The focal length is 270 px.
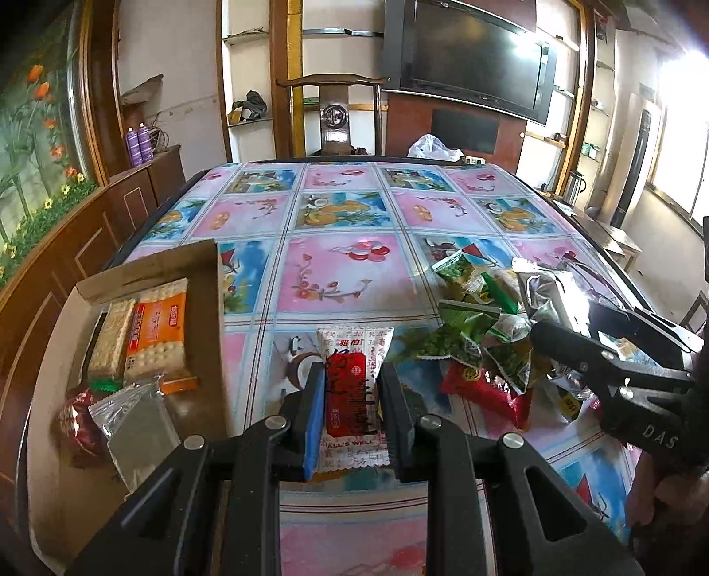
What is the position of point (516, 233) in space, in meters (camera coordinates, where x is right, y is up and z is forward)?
(0.251, 0.100, 0.356)

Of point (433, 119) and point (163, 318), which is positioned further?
point (433, 119)

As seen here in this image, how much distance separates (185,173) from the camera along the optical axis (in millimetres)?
1351

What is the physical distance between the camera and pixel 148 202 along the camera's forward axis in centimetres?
104.7

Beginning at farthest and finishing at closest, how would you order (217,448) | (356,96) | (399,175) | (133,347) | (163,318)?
(356,96) > (399,175) > (163,318) > (133,347) > (217,448)

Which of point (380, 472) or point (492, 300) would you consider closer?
point (380, 472)

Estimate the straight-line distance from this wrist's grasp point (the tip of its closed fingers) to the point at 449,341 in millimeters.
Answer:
87

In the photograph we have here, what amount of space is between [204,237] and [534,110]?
2058 millimetres

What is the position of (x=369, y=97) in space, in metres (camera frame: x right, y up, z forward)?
(0.094, 1.159, 1.260)

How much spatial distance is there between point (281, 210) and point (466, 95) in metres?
1.53

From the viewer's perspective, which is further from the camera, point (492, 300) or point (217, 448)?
point (492, 300)

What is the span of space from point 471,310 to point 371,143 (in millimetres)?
1574

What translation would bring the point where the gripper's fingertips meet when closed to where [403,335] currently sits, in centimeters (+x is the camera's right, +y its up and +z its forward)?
(4.1, 0.5, 8.6)

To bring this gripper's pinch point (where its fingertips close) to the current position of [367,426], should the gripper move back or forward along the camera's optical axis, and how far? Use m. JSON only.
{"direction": "back", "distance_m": 0.031}

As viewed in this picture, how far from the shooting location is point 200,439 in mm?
65

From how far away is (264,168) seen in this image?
534 mm

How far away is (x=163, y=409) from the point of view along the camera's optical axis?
0.13 metres

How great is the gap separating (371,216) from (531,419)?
12.25 inches

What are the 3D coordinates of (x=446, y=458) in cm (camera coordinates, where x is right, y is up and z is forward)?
(2.5, -4.3, 6.1)

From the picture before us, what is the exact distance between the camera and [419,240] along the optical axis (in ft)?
1.05

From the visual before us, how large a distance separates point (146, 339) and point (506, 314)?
29.8 centimetres

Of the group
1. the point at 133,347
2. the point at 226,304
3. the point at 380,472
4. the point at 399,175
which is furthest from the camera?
the point at 399,175

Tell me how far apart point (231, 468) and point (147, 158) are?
5.182 feet

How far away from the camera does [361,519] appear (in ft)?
0.38

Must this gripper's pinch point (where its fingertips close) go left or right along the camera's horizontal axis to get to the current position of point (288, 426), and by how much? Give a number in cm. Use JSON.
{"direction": "left", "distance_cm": 2.0}

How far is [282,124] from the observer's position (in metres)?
1.21

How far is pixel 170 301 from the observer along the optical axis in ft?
0.67
